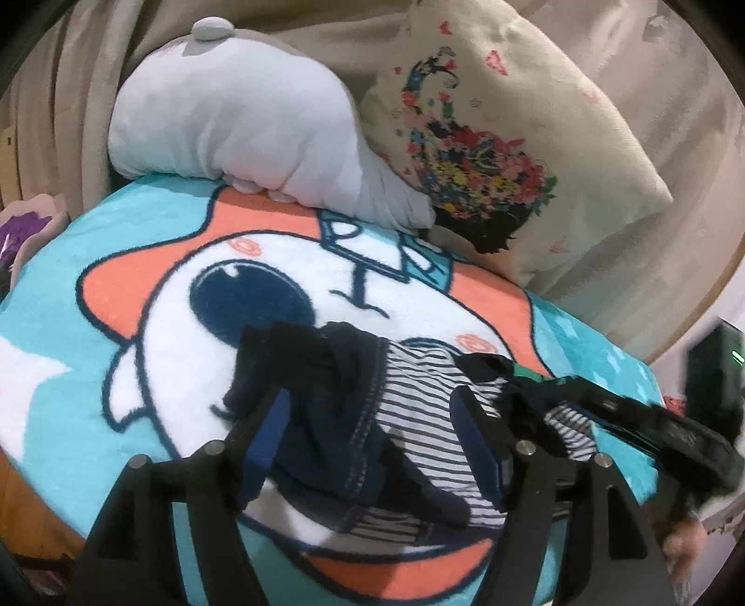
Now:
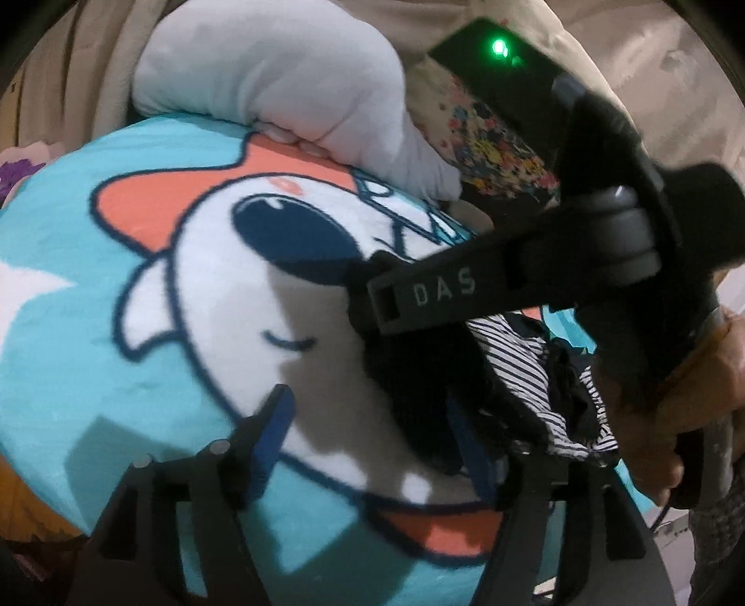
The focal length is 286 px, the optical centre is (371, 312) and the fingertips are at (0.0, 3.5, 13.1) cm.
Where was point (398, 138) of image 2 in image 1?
[357, 174]
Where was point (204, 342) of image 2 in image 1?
[167, 416]
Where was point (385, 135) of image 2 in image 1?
[341, 175]
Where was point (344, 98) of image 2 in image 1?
[290, 145]
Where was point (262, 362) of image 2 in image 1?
[211, 430]
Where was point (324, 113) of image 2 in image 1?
[277, 163]
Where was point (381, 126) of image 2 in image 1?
[334, 167]
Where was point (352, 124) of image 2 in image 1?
[305, 169]
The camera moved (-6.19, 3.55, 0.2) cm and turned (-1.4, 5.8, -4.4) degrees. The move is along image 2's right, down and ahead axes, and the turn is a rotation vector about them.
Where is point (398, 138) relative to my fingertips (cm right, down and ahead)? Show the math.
Same point in image 1: (357, 174)
Lens distortion: too large to triangulate
Depth: about 27.1 cm
Right of the camera: about 3.0 cm
Down from the camera: about -19.0 cm
Offset = (right, down, depth) - fingertips = (3.0, -19.0, 27.1) - (0.0, 3.5, 13.1) = (3.0, -22.5, 14.0) cm
Would closing now pinch that exact spot? no
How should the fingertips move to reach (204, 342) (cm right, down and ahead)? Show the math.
Same point in image 1: (167, 416)
Lens distortion: too large to triangulate
Depth: about 11.8 cm
Right of the camera: about -7.9 cm
Down from the camera: about 1.4 cm
Offset = (right, down, depth) - fingertips = (-7.9, 1.4, 11.8) - (0.0, 3.5, 13.1) = (-7.9, -2.1, -1.3) cm
Would closing now pinch that exact spot? no
